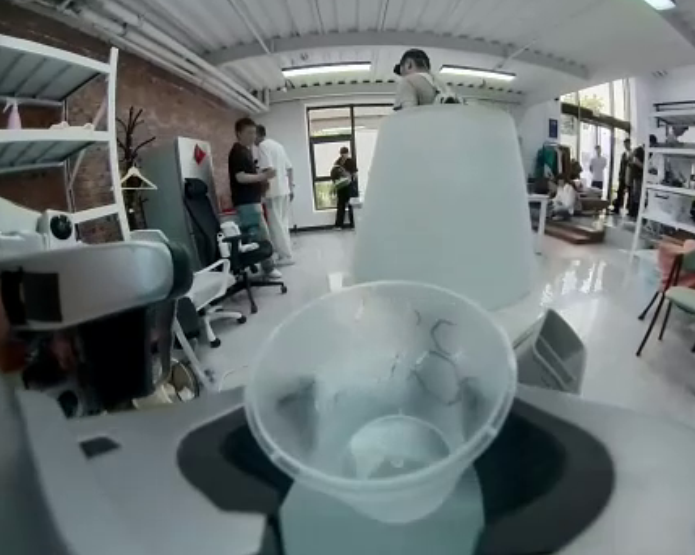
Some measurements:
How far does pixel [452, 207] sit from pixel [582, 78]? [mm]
A straight line from pixel [582, 78] to pixel [452, 207] would be 5114mm long.
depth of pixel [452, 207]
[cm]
Along the camera's viewing axis, pixel [452, 207] is 17.3cm out.
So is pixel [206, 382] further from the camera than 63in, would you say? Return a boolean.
false
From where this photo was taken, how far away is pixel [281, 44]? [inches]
Pixel [281, 44] sits 92.2in from the camera.
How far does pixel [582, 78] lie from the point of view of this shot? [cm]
From the lens, pixel [582, 78] is about 207.0cm away.
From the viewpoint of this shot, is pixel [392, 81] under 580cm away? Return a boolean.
true
